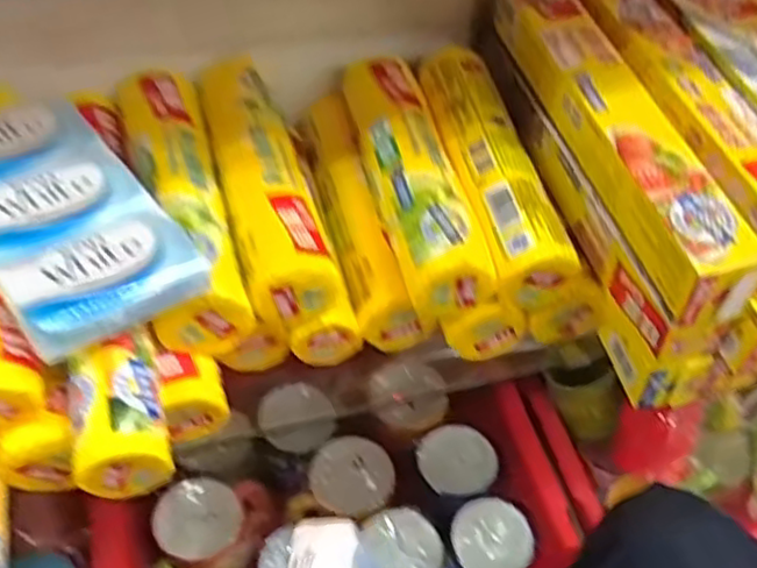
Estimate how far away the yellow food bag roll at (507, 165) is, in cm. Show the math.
Endpoints: (436, 51), (553, 296)
Physical span ≈ 18.9 cm
Span in the image = √((553 − 436)² + (296 − 51)²) = 272 px
Focal length ≈ 770 px
Depth = focal length × physical span ÷ span in the image = 770 × 18.9 ÷ 272 = 53.5 cm
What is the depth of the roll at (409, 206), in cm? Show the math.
Endpoints: (367, 60), (462, 311)
Physical span ≈ 18.5 cm
Span in the image = √((462 − 367)² + (311 − 60)²) = 268 px
Depth = focal length × physical span ÷ span in the image = 770 × 18.5 ÷ 268 = 53.2 cm
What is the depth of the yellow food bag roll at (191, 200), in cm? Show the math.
Endpoints: (140, 72), (215, 358)
Physical span ≈ 19.5 cm
Span in the image = √((215 − 140)² + (358 − 72)²) = 296 px
Depth = focal length × physical span ÷ span in the image = 770 × 19.5 ÷ 296 = 50.7 cm
